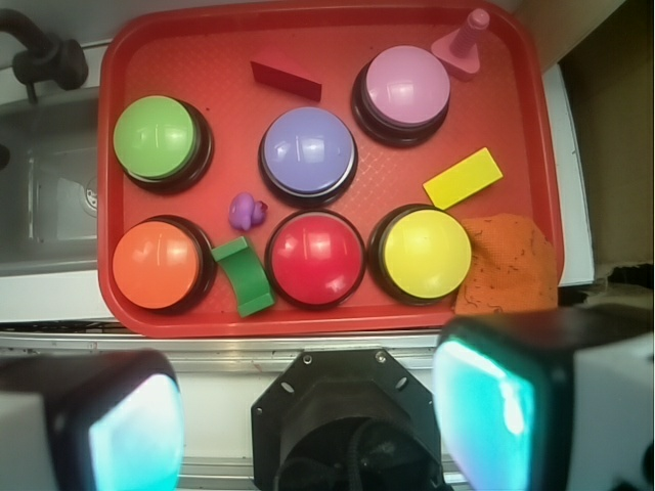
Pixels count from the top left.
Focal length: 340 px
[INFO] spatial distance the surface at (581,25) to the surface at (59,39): 17.9 inches
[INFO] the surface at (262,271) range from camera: 11.3 inches
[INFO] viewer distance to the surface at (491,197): 11.9 inches
